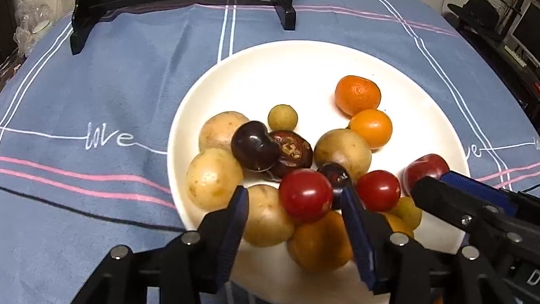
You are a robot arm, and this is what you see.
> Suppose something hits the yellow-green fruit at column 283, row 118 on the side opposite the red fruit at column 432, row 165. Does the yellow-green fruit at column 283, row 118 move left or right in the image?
right
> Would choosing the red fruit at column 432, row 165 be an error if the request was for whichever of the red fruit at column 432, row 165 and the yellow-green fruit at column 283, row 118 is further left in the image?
yes
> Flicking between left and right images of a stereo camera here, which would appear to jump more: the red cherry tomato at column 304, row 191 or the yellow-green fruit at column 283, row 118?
the red cherry tomato
